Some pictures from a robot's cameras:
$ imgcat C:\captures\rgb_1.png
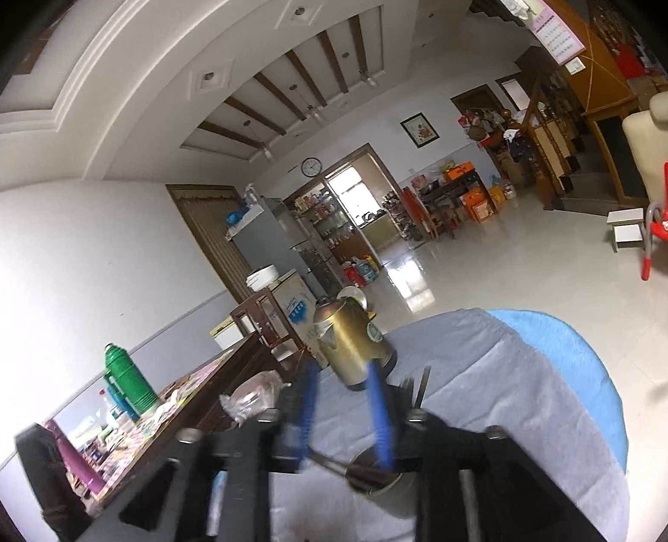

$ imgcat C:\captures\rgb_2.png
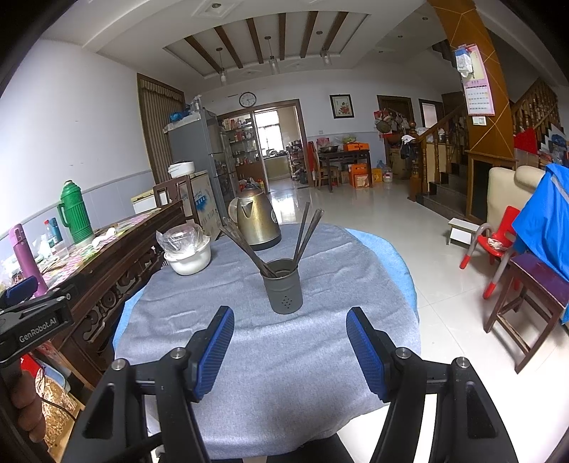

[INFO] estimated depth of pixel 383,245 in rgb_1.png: 4.9 m.
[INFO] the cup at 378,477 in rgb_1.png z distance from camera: 0.2 m.
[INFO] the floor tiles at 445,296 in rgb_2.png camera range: 1.1 m.
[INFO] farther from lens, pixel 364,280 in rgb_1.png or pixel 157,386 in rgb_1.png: Pixel 364,280 in rgb_1.png.
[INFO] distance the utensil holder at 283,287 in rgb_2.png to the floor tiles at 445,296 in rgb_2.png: 1.2 m.
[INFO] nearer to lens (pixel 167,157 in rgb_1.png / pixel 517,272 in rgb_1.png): Pixel 517,272 in rgb_1.png.
